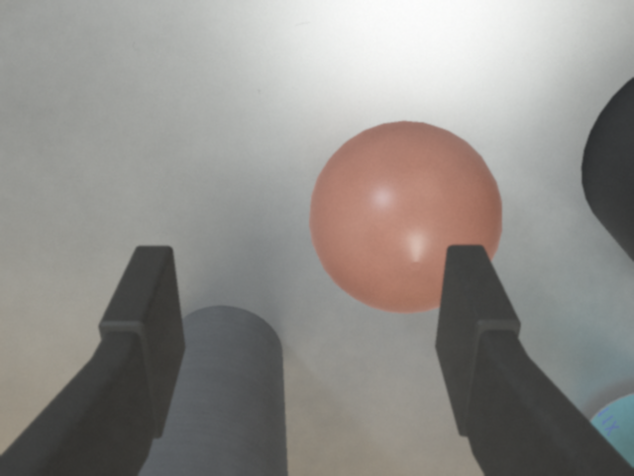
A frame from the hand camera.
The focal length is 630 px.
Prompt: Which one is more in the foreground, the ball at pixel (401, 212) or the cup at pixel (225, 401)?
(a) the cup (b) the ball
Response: b

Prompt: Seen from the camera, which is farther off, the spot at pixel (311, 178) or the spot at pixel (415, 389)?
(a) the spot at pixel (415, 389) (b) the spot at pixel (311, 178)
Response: a

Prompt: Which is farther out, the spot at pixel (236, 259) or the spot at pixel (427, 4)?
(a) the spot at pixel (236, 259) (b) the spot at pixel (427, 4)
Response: a

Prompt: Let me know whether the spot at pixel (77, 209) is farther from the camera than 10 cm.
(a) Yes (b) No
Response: a

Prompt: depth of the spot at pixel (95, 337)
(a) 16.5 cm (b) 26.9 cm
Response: b

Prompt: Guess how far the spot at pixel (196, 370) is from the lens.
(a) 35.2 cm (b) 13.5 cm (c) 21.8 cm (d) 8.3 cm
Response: c

